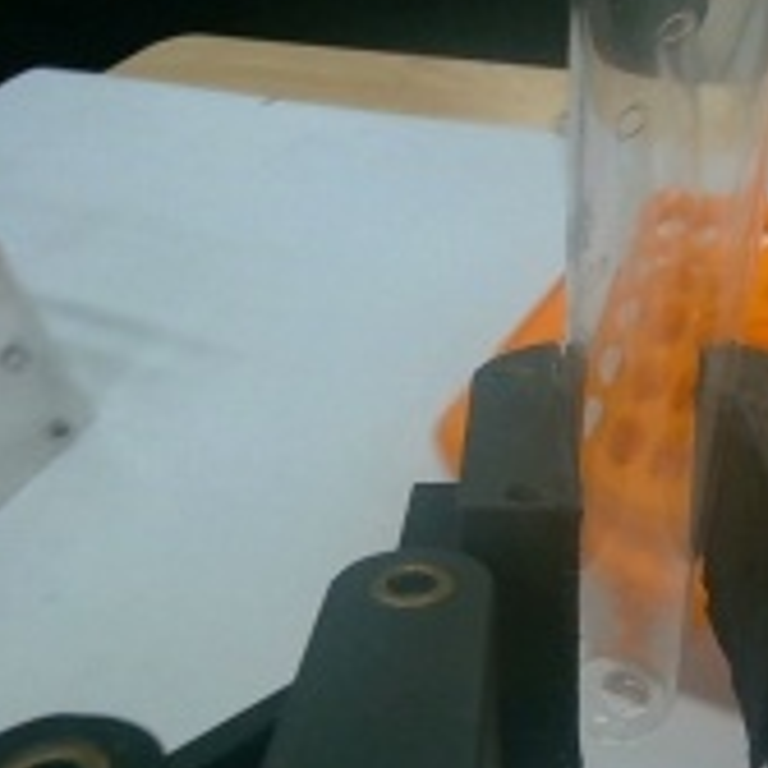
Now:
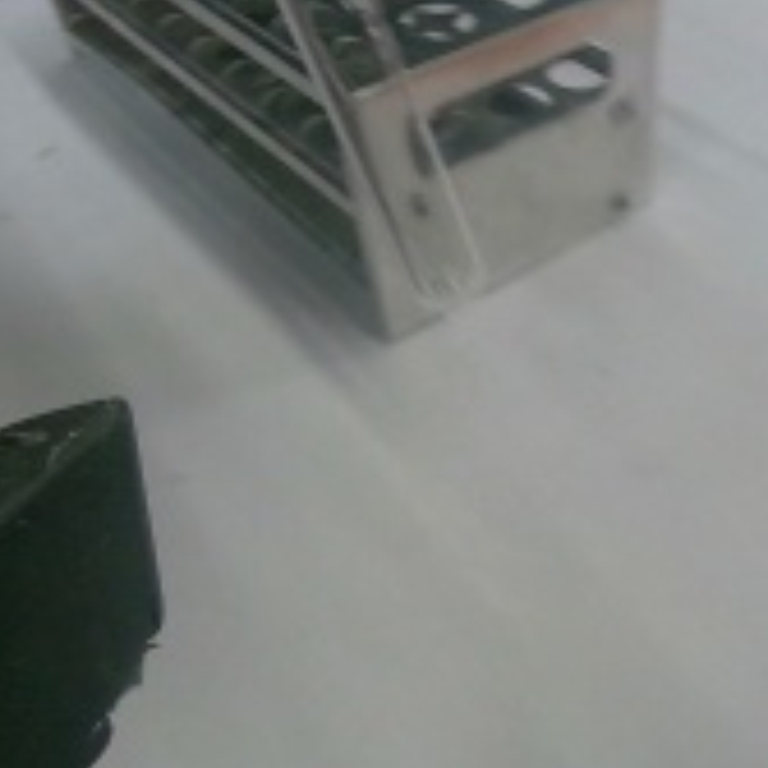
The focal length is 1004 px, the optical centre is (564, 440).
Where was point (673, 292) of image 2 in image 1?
[116, 496]
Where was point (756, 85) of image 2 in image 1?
[195, 273]
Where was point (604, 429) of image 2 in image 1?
[50, 652]
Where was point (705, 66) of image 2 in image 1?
[151, 268]
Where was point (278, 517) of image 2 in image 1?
out of view
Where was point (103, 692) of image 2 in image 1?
on the gripper
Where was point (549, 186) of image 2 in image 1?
out of view
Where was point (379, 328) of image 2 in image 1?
out of view
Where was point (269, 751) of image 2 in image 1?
out of view
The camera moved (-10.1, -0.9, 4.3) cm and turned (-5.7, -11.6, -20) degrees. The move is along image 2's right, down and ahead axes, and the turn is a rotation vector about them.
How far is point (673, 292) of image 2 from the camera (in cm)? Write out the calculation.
Match in image 1: (116, 496)
Lens distortion: small
With the camera's turn undone = (116, 496) rotated by (5.7, 11.6, 20) degrees = (361, 284)
Parallax in x = 361 - 673 = -312 px
Pixels from centre = 361 - 564 = -203 px
Depth = (focal length * move right - pixels from centre * move ahead) / parallax = (1004 * (-10.1) - (-203) * 4.3) / (-312) = (-10140.4 - (-872.9)) / (-312) = -9267.5 / (-312) = 29.7 cm
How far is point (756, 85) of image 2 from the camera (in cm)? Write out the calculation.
Match in image 1: (195, 273)
Lens distortion: small
With the camera's turn undone = (195, 273) rotated by (5.7, 11.6, 20) degrees = (496, 99)
Parallax in x = 496 - 756 = -260 px
Pixels from centre = 496 - 564 = -68 px
Depth = (focal length * move right - pixels from centre * move ahead) / parallax = (1004 * (-10.1) - (-68) * 4.3) / (-260) = (-10140.4 - (-292.4)) / (-260) = -9848 / (-260) = 37.9 cm
